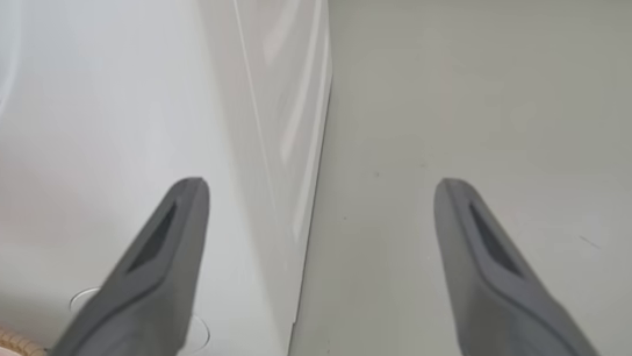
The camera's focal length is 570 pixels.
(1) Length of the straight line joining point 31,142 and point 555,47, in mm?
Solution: 754
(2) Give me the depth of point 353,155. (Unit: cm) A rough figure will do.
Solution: 71
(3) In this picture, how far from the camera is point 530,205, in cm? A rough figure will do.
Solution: 63
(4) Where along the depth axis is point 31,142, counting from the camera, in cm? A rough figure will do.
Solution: 32
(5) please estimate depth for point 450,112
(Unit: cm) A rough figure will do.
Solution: 76
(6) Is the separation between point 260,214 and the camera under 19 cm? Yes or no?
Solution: No.
